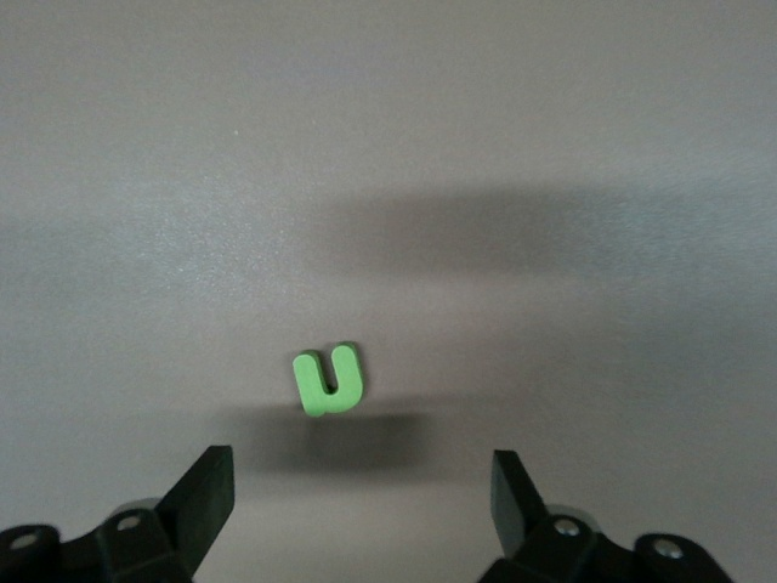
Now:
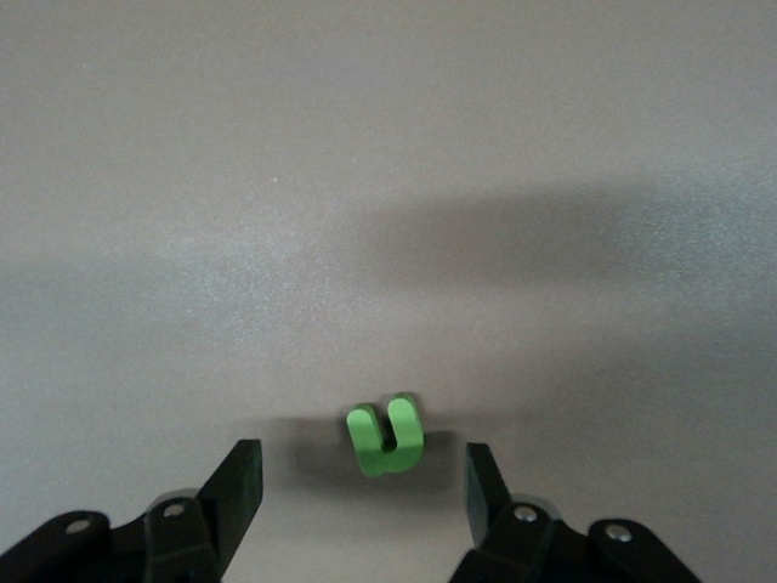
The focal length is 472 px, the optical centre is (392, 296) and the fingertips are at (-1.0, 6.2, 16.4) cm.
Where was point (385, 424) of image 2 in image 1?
[328, 368]
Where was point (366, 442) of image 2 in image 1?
[309, 383]
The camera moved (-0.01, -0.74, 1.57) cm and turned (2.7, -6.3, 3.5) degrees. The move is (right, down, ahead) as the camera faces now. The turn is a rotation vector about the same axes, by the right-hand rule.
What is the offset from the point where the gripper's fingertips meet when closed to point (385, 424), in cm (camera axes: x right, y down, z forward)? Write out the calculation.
Match in image 1: (328, 368)
Lens distortion: small
With the camera's turn undone = (328, 368) rotated by (-2.7, 6.3, -3.5) degrees = (385, 392)
Disparity in y = 392 - 424 = -32 px
Pixels from centre = 392 - 296 = 96 px
Depth = (focal length * move down - pixels from centre * move ahead) / disparity = (472 * (-0.74) - 96 * 1.57) / (-32) = (-349.28 - 150.72) / (-32) = -500 / (-32) = 15.6 cm
Right of the camera = (x - centre x) * depth / focal length = (385 - 392) * 15.6 / 472 = -0.2 cm
Down from the camera = (y - centre y) * depth / focal length = (424 - 296) * 15.6 / 472 = 4.2 cm
From the fingertips = (right, down, depth) - fingertips = (-0.2, 4.2, 15.6) - (-1.0, 6.2, 16.4) = (0.8, -2.0, -0.8) cm
Between the fingers? no
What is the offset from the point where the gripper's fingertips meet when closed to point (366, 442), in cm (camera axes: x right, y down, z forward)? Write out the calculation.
Match in image 1: (309, 383)
Lens distortion: small
With the camera's turn undone = (309, 383) rotated by (-2.7, 6.3, -3.5) degrees = (367, 408)
Disparity in y = 408 - 442 = -34 px
Pixels from centre = 408 - 296 = 112 px
Depth = (focal length * move down - pixels from centre * move ahead) / disparity = (472 * (-0.74) - 112 * 1.57) / (-34) = (-349.28 - 175.84) / (-34) = -525.12 / (-34) = 15.4 cm
Right of the camera = (x - centre x) * depth / focal length = (366 - 392) * 15.4 / 472 = -0.8 cm
Down from the camera = (y - centre y) * depth / focal length = (442 - 296) * 15.4 / 472 = 4.8 cm
From the fingertips = (right, down, depth) - fingertips = (-0.8, 4.8, 15.4) - (-1.0, 6.2, 16.4) = (0.2, -1.4, -1.0) cm
Between the fingers? maybe
